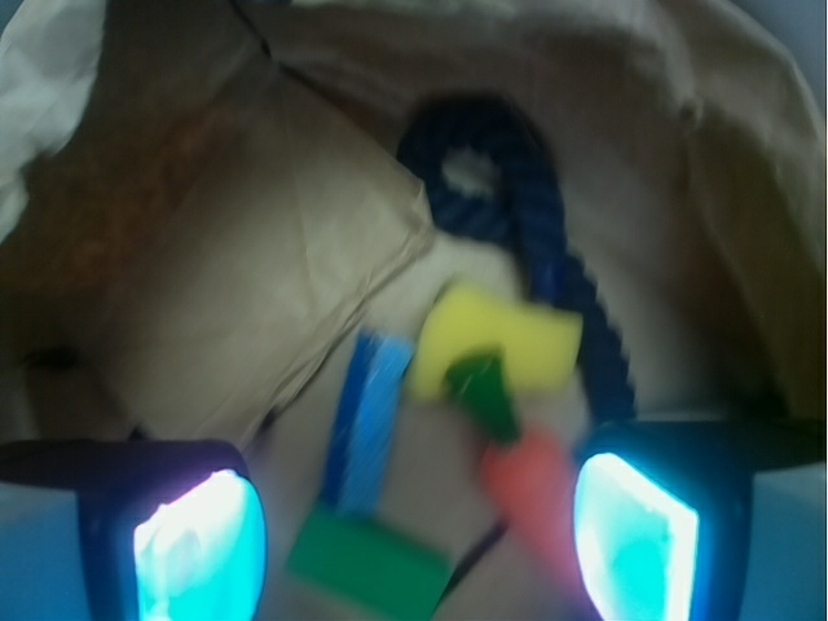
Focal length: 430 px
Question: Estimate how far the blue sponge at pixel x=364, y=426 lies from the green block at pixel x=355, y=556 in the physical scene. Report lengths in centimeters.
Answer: about 6 cm

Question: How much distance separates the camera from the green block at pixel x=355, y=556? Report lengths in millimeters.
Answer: about 162 mm

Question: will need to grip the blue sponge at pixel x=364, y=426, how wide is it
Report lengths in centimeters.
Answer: about 2 cm

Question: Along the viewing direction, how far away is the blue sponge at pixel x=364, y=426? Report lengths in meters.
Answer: about 0.15 m

